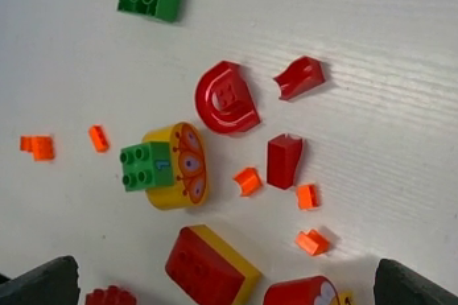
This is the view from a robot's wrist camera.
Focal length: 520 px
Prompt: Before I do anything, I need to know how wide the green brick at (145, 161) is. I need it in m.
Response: Probably around 0.035 meters.

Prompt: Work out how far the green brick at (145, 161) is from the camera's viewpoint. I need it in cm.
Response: About 35.9 centimeters.

